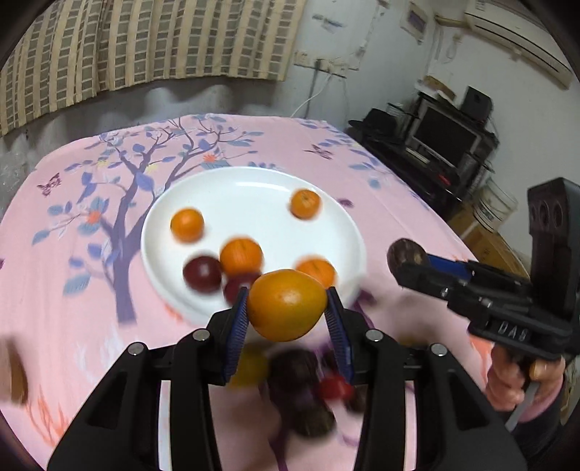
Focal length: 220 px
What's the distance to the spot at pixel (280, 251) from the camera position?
26.8 cm
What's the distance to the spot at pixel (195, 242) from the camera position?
24.6 cm
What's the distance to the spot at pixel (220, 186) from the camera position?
31.1 cm
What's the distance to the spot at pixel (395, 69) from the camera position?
102.0 cm
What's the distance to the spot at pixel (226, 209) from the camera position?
29.4 cm
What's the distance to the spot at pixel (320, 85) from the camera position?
99.6 cm
